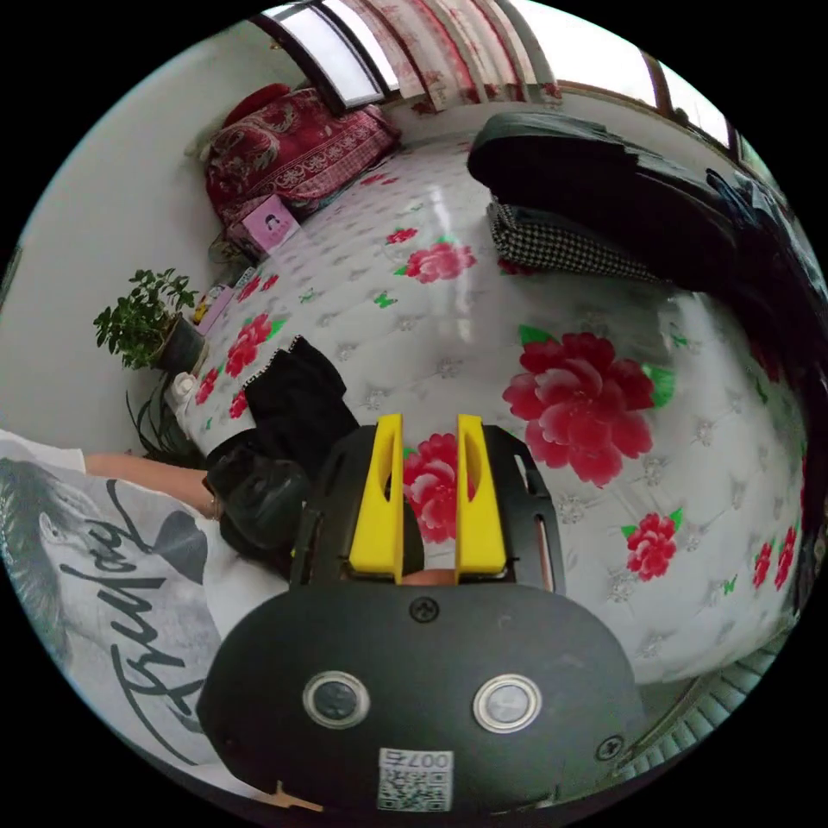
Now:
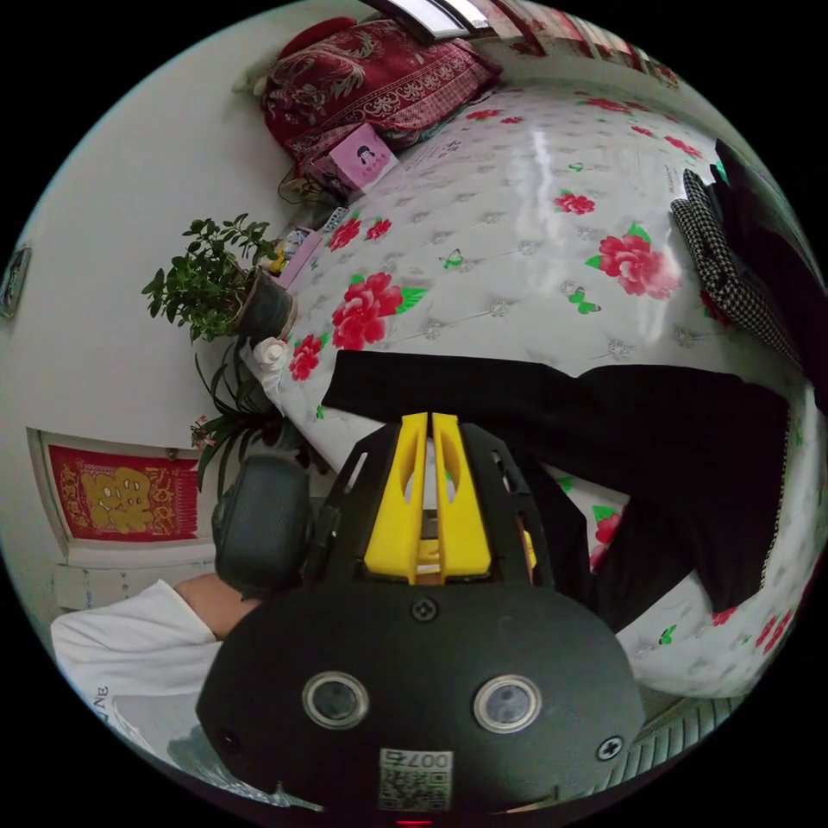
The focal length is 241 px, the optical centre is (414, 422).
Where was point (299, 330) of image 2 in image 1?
[206, 366]
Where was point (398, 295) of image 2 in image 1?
[268, 327]
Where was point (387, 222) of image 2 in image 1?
[276, 276]
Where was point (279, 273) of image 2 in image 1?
[199, 322]
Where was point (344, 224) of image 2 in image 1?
[251, 281]
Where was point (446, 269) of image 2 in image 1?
[301, 304]
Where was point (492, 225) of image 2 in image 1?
[339, 266]
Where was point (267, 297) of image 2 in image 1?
[184, 338]
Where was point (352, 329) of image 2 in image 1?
[238, 358]
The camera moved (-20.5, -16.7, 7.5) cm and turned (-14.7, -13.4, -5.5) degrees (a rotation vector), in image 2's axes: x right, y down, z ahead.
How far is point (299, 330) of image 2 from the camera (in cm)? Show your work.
Same point in image 1: (206, 366)
Lens distortion: too large to triangulate
Estimated depth ≈ 67.1 cm
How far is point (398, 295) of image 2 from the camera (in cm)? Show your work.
Same point in image 1: (268, 327)
Lens distortion: too large to triangulate
Estimated depth ≈ 48.8 cm
